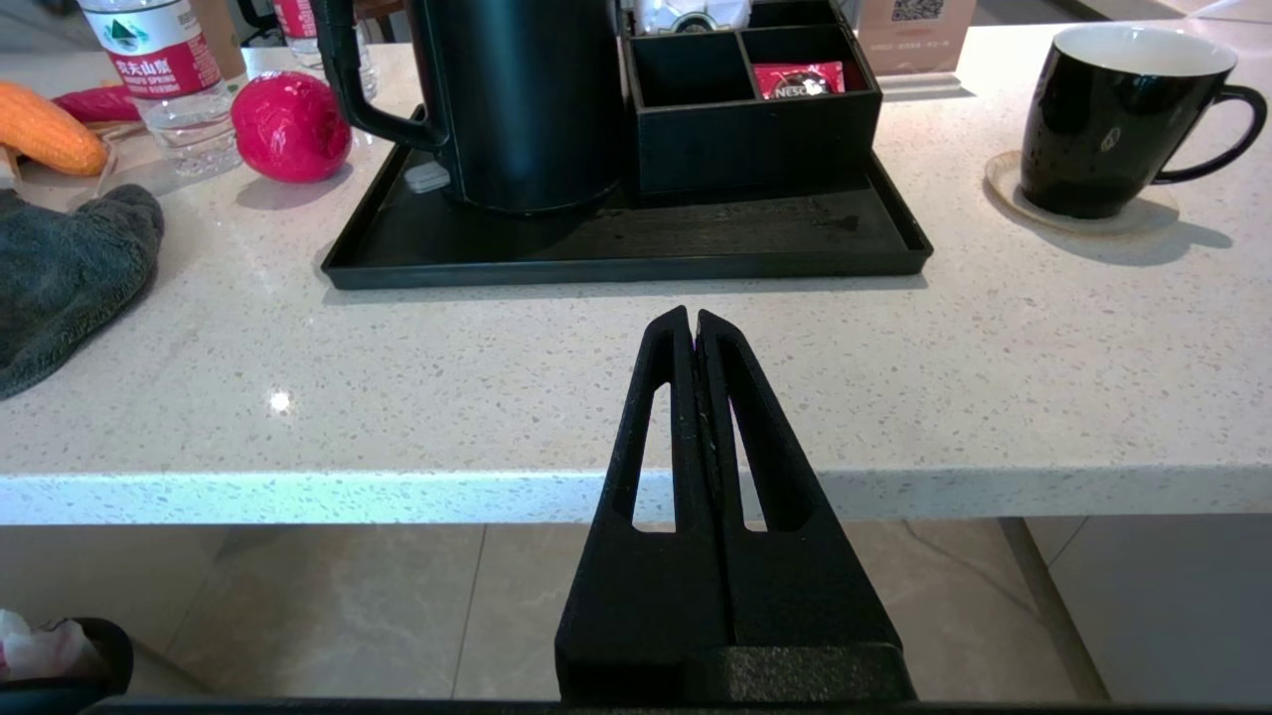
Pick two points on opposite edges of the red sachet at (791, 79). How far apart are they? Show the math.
Actual size ≈ 6.2 cm
Edges: (758, 81), (843, 78)
Size in pixels = √((843 − 758)² + (81 − 78)²) = 85 px
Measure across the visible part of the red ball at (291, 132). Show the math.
Actual size ≈ 7.7 cm
Edges: (291, 71), (291, 182)
Size in pixels = 182 − 71 = 111 px
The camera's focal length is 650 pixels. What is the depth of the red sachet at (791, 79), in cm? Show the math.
Depth = focal length × actual size / size in pixels = 650 × 6.2 / 85 = 47.4 cm
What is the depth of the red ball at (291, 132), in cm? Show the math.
Depth = focal length × actual size / size in pixels = 650 × 7.7 / 111 = 45.1 cm
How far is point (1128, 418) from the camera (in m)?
0.299
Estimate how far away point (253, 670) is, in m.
1.068
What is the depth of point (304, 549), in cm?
121.4
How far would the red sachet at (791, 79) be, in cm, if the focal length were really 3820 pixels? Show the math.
Depth = focal length × actual size / size in pixels = 3820 × 6.2 / 85 = 278.6 cm
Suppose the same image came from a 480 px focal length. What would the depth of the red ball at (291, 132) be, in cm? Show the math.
Depth = focal length × actual size / size in pixels = 480 × 7.7 / 111 = 33.3 cm
